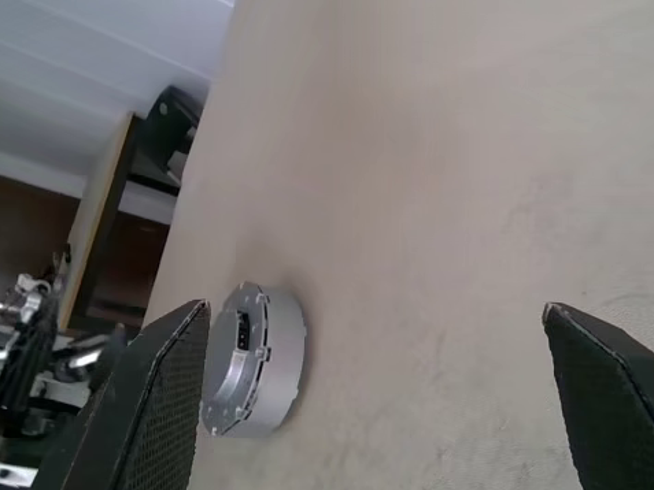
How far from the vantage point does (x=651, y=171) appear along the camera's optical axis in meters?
0.157

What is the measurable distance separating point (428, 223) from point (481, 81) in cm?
6.5

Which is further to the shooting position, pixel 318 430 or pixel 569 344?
pixel 318 430

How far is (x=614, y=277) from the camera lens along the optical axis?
158 mm

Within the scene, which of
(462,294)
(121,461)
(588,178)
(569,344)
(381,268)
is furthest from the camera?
(381,268)

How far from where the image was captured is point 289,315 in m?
0.312

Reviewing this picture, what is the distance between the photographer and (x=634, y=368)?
80mm

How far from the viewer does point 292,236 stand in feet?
1.155

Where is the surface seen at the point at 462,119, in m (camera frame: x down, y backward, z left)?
(-0.055, -0.238, -0.060)

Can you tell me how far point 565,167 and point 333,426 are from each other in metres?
0.158

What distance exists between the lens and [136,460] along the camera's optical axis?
0.214ft

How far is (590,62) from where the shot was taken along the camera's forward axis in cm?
18.7

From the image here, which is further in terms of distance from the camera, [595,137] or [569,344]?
[595,137]

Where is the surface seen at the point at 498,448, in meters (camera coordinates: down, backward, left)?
(0.067, -0.182, -0.057)

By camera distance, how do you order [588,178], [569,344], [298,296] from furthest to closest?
[298,296] > [588,178] > [569,344]

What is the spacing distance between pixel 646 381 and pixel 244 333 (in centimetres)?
25.3

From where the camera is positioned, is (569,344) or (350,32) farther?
(350,32)

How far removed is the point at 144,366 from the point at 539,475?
0.449 feet

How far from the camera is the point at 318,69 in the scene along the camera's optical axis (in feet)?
1.270

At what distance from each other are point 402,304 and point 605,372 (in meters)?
0.159

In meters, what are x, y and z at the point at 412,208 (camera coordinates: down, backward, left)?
(-0.018, -0.255, -0.040)

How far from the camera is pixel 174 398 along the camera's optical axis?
0.269 ft

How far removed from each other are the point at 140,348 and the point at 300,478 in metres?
0.215
